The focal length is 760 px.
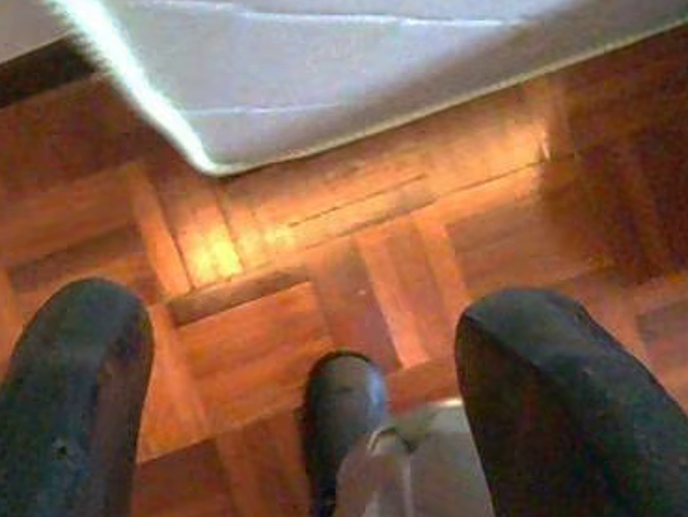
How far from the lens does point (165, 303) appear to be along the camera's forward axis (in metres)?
0.677

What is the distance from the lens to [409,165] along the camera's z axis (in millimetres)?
691

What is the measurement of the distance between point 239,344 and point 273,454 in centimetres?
10.5

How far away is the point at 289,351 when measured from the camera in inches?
26.99

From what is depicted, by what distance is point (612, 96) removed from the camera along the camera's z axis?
70.7cm

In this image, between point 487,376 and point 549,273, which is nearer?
point 487,376

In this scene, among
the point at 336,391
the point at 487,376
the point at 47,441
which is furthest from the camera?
the point at 336,391

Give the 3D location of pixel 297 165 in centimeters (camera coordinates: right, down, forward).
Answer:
(-4.3, -8.3, 68.4)

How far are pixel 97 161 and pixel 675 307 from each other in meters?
0.536

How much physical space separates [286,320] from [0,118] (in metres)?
0.319

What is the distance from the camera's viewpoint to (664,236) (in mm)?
715

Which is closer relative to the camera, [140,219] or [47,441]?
[47,441]

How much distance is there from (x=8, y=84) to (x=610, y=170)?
53.1cm

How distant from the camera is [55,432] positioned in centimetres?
6.3

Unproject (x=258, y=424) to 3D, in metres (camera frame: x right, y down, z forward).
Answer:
(-0.078, 0.151, 0.684)

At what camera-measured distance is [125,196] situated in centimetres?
67.4

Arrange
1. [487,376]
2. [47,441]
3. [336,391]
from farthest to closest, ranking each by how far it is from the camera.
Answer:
[336,391]
[487,376]
[47,441]

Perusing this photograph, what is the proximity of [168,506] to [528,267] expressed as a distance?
392 millimetres

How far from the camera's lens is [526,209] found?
70.2 centimetres

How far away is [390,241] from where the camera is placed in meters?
0.692

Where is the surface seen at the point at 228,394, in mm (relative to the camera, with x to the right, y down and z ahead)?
(-105, 124, 682)

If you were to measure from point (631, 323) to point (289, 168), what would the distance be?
0.336 m
